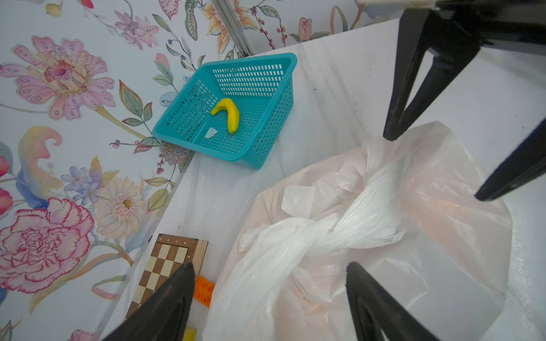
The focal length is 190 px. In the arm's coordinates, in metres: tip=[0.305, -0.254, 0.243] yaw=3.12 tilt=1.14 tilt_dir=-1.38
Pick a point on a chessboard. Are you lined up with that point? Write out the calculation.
Chessboard: at (175, 250)
Going straight down, the gripper lands at: (319, 293)
Gap right in the image ≈ -0.298 m
Gap up in the image ≈ 0.088 m
Image right, in the arm's axes = (cos(yaw), sin(yaw)) = (cos(3.12), sin(3.12)) = (-1.000, 0.022)
Image up, in the arm's axes = (-sin(yaw), cos(yaw)) = (-0.022, -1.000)
Move = gap right × image right + gap up × image up = -0.298 × (-1.000, 0.022) + 0.088 × (-0.022, -1.000) = (0.296, -0.095) m
Goal = tip + move = (0.305, -0.254) + (0.296, -0.095) = (0.601, -0.349) m
Distance to move = √(0.296² + (-0.095)²) = 0.311 m
Lined up (within 0.02 m)? 0.311 ≥ 0.02, so no
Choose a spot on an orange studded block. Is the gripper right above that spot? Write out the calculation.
Orange studded block: at (203, 286)
Going straight down, the gripper lands at: (319, 293)
Gap right in the image ≈ -0.230 m
Gap up in the image ≈ 0.027 m
Image right, in the arm's axes = (cos(yaw), sin(yaw)) = (cos(3.12), sin(3.12)) = (-1.000, 0.022)
Image up, in the arm's axes = (-sin(yaw), cos(yaw)) = (-0.022, -1.000)
Move = gap right × image right + gap up × image up = -0.230 × (-1.000, 0.022) + 0.027 × (-0.022, -1.000) = (0.229, -0.032) m
Goal = tip + move = (0.305, -0.254) + (0.229, -0.032) = (0.534, -0.286) m
Distance to move = √(0.229² + (-0.032)²) = 0.231 m
Lined up (within 0.02 m)? 0.231 ≥ 0.02, so no
